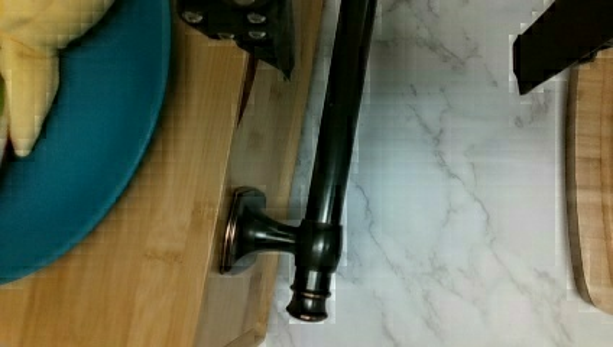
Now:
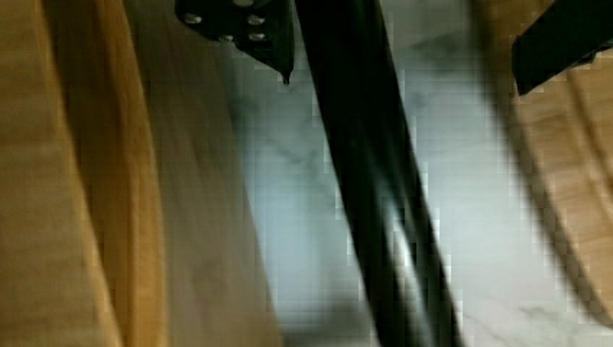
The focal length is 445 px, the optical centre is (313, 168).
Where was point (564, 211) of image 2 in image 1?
[581, 216]
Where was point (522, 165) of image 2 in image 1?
[568, 184]
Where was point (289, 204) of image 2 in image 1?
[415, 158]
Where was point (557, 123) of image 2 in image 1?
[597, 164]
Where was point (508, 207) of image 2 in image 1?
[549, 206]
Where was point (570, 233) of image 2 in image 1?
[580, 229]
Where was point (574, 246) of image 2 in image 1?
[580, 238]
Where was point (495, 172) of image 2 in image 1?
[549, 183]
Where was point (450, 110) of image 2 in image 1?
[535, 137]
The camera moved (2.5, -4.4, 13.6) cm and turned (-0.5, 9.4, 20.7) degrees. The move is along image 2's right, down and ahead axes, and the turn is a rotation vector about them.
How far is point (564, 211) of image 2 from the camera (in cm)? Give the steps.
Same point in image 1: (581, 216)
Lens distortion: small
Corrected for the turn = (581, 216) rotated by (0.5, -9.4, -20.7) degrees = (490, 131)
Disparity in y = 131 - 211 = -80 px
Pixels from centre = 131 - 168 = -37 px
Depth = (focal length * move down - pixels from centre * move ahead) / disparity = (445 * (-4.4) - (-37) * 13.6) / (-80) = (-1958 - (-503.2)) / (-80) = -1454.8 / (-80) = 18.2 cm
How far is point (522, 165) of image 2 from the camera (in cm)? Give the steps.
Same point in image 1: (568, 184)
Lens distortion: small
Corrected for the turn = (568, 184) rotated by (0.5, -9.4, -20.7) degrees = (470, 107)
Disparity in y = 107 - 165 = -58 px
Pixels from centre = 107 - 168 = -61 px
Depth = (focal length * move down - pixels from centre * move ahead) / disparity = (445 * (-4.4) - (-61) * 13.6) / (-58) = (-1958 - (-829.6)) / (-58) = -1128.4 / (-58) = 19.5 cm
